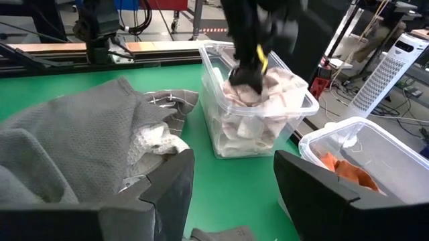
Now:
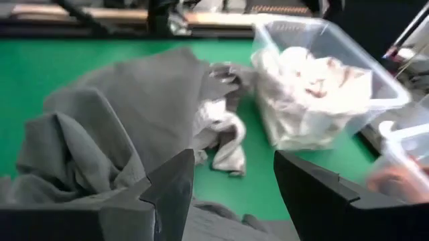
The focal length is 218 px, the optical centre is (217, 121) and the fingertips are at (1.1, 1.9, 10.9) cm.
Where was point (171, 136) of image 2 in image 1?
[105, 167]
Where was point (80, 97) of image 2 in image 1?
[6, 141]
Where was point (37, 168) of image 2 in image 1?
out of view
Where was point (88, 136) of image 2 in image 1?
[16, 180]
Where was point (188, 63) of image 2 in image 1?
[124, 93]
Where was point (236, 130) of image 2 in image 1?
[178, 151]
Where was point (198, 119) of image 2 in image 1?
[137, 146]
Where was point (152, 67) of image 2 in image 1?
[87, 101]
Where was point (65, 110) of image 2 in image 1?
out of view
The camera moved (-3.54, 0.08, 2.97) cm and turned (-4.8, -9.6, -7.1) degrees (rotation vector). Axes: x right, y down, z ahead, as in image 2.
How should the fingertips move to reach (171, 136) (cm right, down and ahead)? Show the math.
In image 1: (105, 167)
Lens distortion: small
Corrected for the turn = (105, 167) rotated by (4.8, 9.6, 7.1) degrees = (146, 135)
Disparity in x = 146 - 171 = -25 px
Pixels from centre = 146 - 217 = -71 px
Depth = (focal length · move right - pixels from centre · move ahead) / disparity = (218 · (-3.54) - (-71) · 2.97) / (-25) = (-771.72 - (-210.87)) / (-25) = -560.85 / (-25) = 22.4 cm
Right of the camera = (x - centre x) · depth / focal length = (171 - 217) · 22.4 / 218 = -4.7 cm
Down from the camera = (y - centre y) · depth / focal length = (136 - 121) · 22.4 / 218 = 1.5 cm
Offset = (right, down, depth) - fingertips = (-4.7, 1.5, 22.4) - (1.1, 1.9, 10.9) = (-5.8, -0.4, 11.5) cm
Would closing now pinch that exact spot? no
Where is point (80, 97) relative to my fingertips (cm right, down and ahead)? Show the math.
In image 1: (6, 141)
Lens distortion: small, but the shift is too small to rely on once the turn is undone
Estimated depth ≈ 23.1 cm
Right of the camera ≈ -14.7 cm
Down from the camera ≈ -2.6 cm
Offset = (right, down, depth) - fingertips = (-14.7, -2.6, 23.1) - (1.1, 1.9, 10.9) = (-15.8, -4.5, 12.2) cm
Would closing now pinch that exact spot? no
